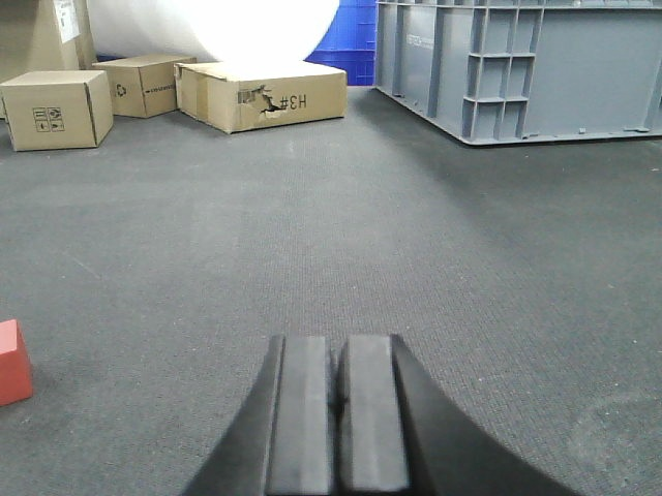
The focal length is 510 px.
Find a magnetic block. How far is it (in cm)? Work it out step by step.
Pixel: (11, 361)
Edges: (16, 320), (16, 401)
Size in the image = 401 - 320 = 81 px
Actual size ≈ 4.7 cm
Distance = focal length × actual size / size in the image = 510 × 4.7 / 81 = 29.6 cm
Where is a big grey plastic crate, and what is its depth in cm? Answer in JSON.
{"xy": [522, 67], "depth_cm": 73.6}
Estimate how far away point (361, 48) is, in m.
1.528
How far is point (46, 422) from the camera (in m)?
0.291
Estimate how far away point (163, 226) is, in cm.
53.2
